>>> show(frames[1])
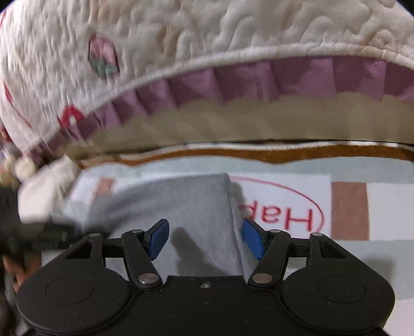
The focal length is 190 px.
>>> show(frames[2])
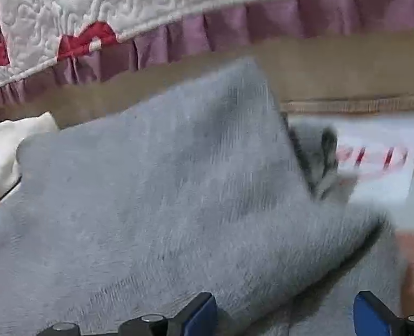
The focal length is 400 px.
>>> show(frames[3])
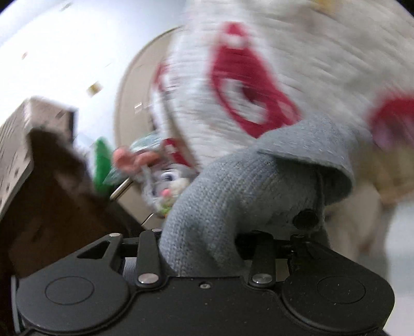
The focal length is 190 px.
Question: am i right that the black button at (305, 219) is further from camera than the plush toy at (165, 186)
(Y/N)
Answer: N

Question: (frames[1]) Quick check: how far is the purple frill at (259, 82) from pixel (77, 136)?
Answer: 15.3 in

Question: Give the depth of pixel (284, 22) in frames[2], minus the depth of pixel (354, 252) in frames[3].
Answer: 7.0 in

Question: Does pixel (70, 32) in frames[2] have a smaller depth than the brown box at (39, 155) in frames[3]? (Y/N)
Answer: N

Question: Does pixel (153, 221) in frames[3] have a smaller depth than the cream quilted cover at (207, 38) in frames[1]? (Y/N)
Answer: N

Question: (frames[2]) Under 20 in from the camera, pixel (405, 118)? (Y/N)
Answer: Y

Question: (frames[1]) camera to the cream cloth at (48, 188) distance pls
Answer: 16.5 in

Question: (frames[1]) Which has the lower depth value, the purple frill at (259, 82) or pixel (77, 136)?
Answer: the purple frill at (259, 82)

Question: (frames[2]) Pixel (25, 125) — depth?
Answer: 26.0 in

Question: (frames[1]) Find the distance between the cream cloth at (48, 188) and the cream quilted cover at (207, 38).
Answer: 21.6 in

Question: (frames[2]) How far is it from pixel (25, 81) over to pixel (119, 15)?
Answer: 11.7 in

